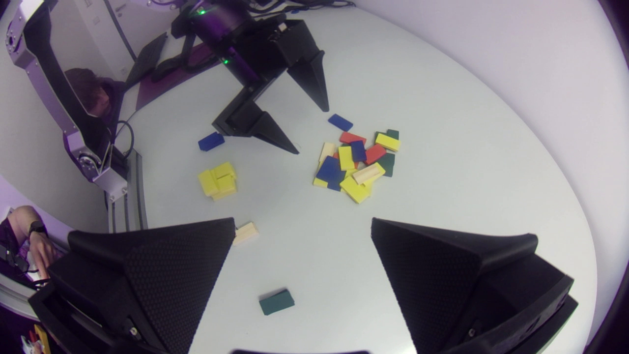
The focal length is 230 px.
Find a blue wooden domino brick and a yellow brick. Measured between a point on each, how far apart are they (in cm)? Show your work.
Blue wooden domino brick: pixel (344, 124), depth ~ 39.8 cm
Yellow brick: pixel (385, 140), depth ~ 36.2 cm
Gap across the image ~ 7.2 cm
Depth gap = 39.8 - 36.2 = 3.6 cm
Total distance = sqrt(gap across the image**2 + depth gap**2) = sqrt(7.2**2 + 3.6**2) = 8.0 cm
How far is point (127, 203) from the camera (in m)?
0.310
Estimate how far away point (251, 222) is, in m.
0.310
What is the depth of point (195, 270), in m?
0.070
